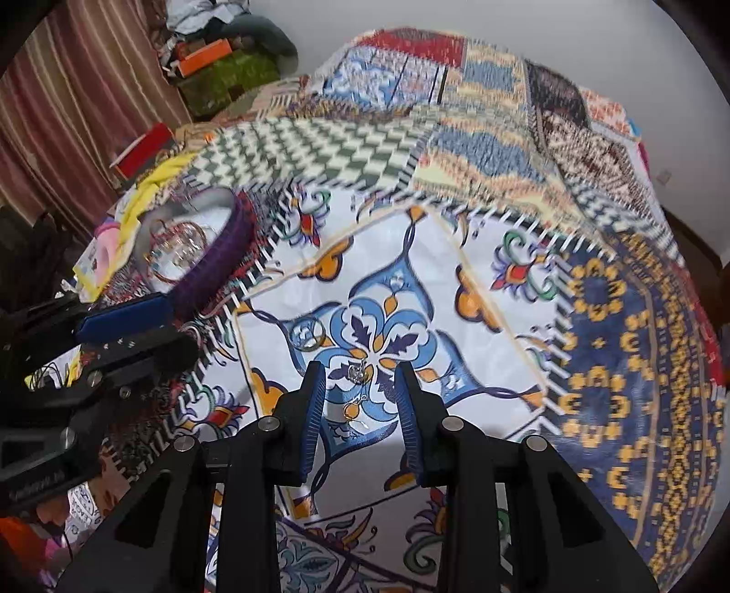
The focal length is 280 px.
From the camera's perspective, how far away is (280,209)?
201 mm

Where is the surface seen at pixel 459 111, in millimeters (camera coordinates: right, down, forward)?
(162, -296, 346)

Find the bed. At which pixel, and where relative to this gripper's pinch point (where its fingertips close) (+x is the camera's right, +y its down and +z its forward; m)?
(501, 256), offset (0.085, -0.063, 0.020)

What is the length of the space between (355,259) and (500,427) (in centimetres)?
12.2

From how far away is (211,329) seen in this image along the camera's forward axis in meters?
0.172

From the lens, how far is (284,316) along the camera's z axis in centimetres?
16.9

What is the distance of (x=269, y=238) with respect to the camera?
201mm

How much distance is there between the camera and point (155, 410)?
145 mm

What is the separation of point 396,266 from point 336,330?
0.050 m

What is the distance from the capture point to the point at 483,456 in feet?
0.202

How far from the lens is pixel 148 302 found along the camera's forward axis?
116 mm

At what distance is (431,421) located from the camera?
8.2 centimetres

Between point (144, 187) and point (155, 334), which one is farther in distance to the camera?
point (144, 187)

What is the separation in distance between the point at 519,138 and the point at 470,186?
19.8cm

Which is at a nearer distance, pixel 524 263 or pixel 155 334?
pixel 155 334

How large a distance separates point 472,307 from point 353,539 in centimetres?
13.5

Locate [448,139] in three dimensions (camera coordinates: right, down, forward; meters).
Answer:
(0.085, -0.148, 0.218)

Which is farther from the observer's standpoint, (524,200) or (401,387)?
(524,200)
